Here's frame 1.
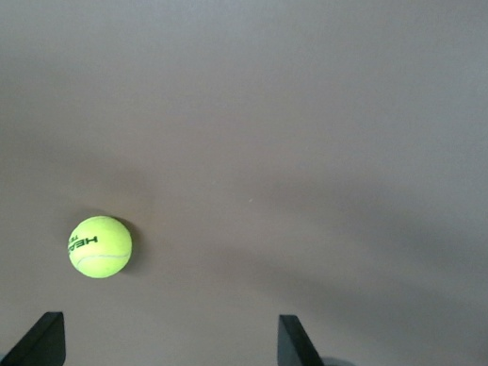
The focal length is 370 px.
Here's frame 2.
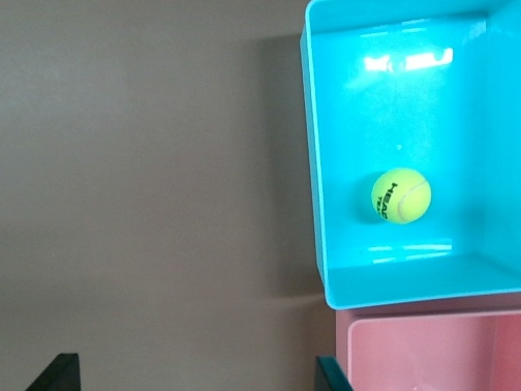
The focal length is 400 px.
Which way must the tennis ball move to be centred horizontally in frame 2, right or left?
Left.

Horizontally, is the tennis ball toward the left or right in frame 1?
Left.

